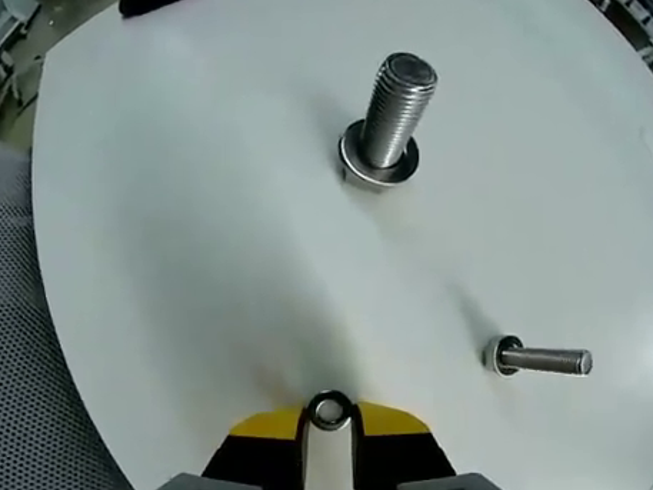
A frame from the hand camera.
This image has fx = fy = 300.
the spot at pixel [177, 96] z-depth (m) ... 0.16
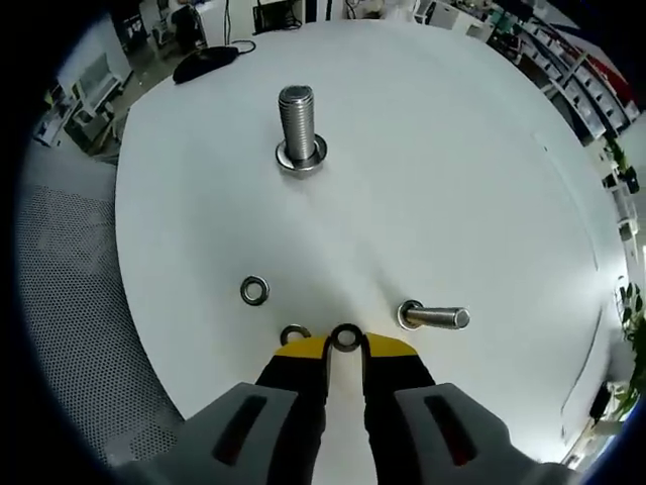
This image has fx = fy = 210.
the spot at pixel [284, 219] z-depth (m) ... 0.15
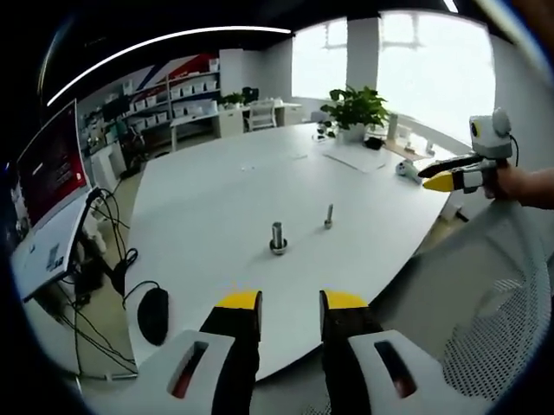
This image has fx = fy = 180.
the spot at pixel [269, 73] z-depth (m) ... 3.97
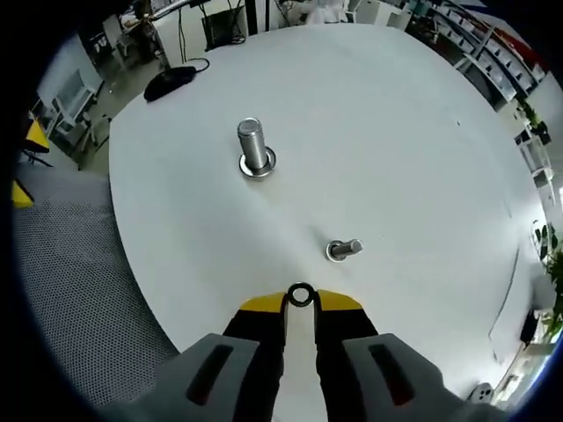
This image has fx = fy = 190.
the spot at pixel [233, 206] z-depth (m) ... 0.18
